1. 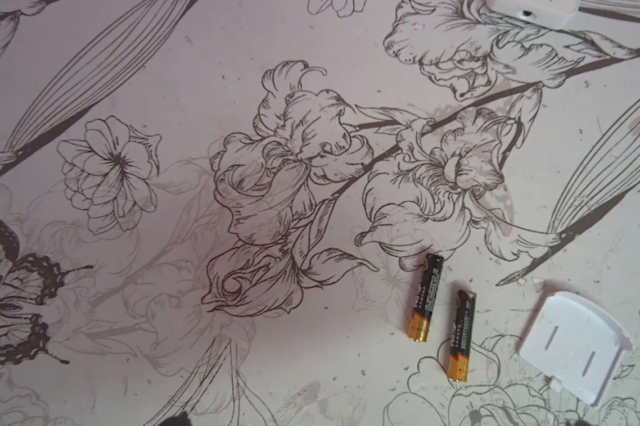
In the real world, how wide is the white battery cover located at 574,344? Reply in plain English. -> 5.1 cm or so.
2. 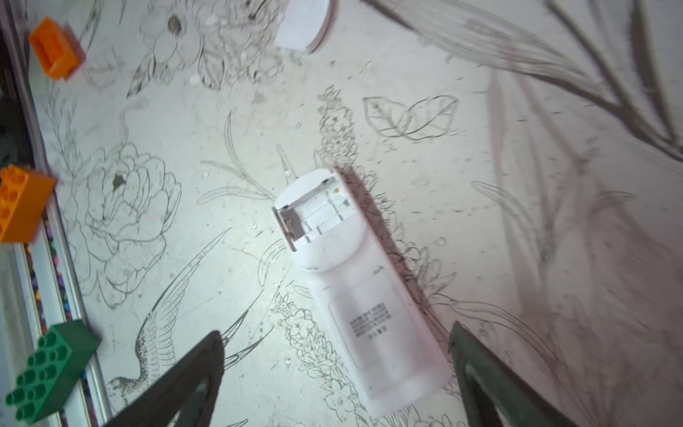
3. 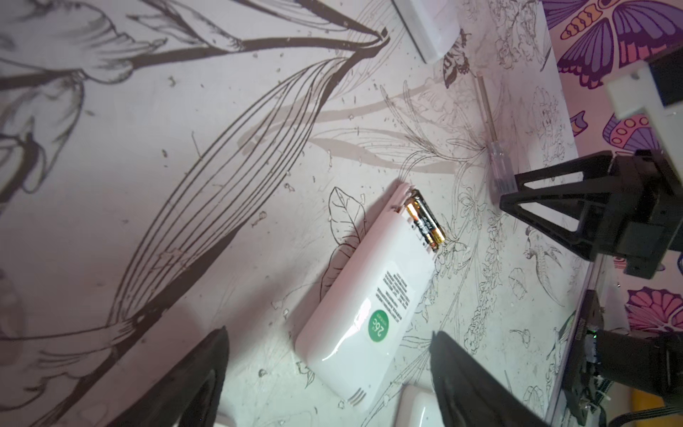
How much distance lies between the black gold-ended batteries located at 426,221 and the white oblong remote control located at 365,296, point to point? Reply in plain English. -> Best guess: 7.2 cm.
